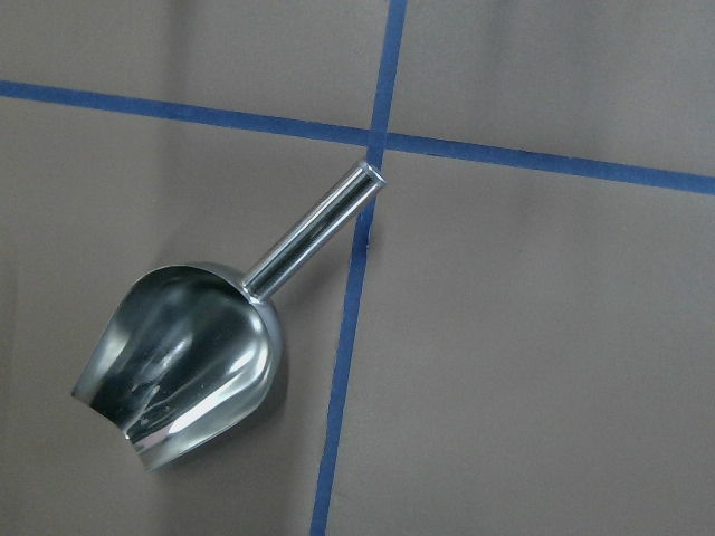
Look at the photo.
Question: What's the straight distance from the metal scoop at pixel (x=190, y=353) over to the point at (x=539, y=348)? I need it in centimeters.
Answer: 21.0 cm

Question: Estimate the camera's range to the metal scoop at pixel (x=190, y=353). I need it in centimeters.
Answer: 30.7 cm

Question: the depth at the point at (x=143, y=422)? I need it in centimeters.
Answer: 31.7 cm

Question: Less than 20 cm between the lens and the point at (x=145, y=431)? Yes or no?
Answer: no

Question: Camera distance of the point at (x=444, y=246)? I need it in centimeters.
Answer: 31.2 cm

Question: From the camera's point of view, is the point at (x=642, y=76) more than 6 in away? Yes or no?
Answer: yes

